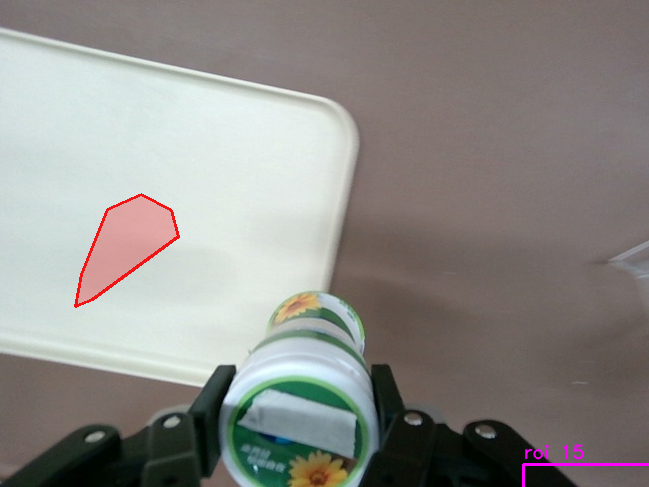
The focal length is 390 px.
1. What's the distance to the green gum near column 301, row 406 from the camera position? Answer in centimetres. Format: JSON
{"value_cm": 12.1}
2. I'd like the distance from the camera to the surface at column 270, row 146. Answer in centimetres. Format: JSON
{"value_cm": 31.4}
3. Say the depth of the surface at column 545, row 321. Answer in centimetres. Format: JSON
{"value_cm": 35.7}
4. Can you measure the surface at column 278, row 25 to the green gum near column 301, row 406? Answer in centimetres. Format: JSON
{"value_cm": 27.7}
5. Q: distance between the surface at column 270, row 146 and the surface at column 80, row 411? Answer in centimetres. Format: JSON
{"value_cm": 31.7}
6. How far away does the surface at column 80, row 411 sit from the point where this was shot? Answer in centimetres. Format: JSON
{"value_cm": 37.7}
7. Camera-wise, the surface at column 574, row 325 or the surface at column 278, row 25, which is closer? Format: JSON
{"value": "surface at column 278, row 25"}
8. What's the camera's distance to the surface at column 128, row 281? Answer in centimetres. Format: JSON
{"value_cm": 34.2}
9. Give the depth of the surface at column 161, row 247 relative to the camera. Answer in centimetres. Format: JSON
{"value_cm": 33.4}
